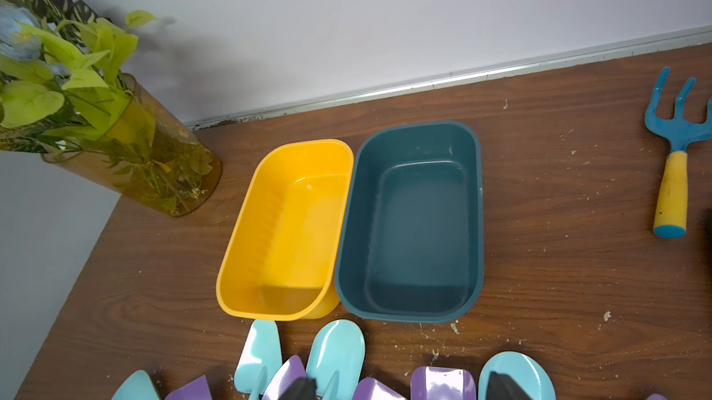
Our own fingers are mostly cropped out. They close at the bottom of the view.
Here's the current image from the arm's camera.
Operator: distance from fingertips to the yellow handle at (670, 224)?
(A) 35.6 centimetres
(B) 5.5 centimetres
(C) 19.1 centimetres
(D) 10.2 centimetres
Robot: (A)
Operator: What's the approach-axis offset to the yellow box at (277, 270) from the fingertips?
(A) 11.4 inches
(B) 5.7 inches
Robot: (A)
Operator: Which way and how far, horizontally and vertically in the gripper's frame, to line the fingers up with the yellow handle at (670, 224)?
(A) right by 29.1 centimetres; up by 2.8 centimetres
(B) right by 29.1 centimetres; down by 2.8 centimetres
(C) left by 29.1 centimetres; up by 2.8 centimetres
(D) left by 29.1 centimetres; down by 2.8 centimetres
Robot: (B)
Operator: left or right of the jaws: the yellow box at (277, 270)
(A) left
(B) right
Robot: (A)
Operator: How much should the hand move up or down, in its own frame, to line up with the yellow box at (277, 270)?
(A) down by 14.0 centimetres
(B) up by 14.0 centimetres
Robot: (A)
